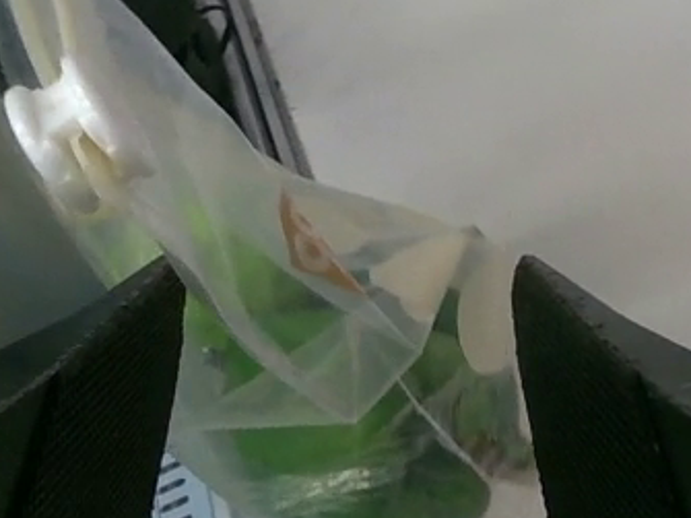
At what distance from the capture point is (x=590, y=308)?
0.407 feet

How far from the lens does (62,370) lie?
0.096m

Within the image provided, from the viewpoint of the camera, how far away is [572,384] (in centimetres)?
11.2

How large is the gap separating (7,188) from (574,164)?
449mm

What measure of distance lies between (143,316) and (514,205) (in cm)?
38.9

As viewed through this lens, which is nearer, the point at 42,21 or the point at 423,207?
the point at 42,21

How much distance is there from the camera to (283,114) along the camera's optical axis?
1.939ft

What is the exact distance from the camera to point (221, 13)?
66.2cm

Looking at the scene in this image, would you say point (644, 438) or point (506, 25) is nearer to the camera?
point (644, 438)

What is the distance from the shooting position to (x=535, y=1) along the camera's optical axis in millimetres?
555

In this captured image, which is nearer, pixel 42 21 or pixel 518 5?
pixel 42 21

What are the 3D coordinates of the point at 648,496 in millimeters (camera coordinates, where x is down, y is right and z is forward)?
(24, 31, 85)

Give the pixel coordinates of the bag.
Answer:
[341, 306]

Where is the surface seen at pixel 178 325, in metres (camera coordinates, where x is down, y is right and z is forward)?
(0.012, -0.030, 0.148)

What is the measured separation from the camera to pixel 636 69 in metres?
0.500

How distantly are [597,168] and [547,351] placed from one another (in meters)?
0.377

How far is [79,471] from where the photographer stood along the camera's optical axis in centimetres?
9.7

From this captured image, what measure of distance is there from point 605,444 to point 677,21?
47.8 centimetres
